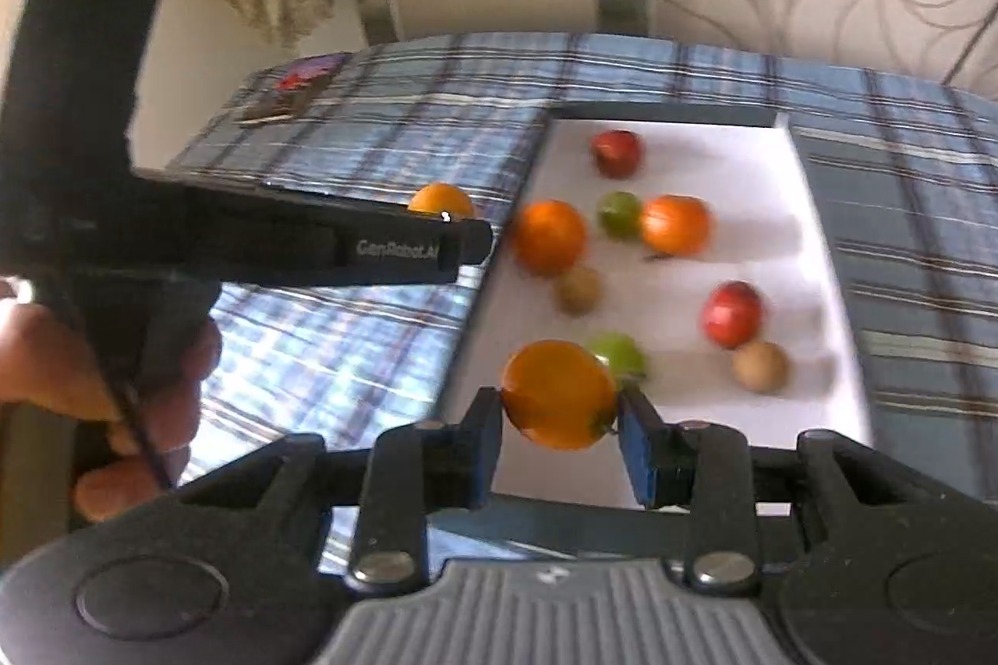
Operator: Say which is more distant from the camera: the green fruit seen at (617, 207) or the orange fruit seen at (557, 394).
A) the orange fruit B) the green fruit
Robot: B
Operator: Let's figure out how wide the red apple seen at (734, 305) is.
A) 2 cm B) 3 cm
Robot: B
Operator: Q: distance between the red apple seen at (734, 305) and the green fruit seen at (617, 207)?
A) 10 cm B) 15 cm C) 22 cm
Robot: A
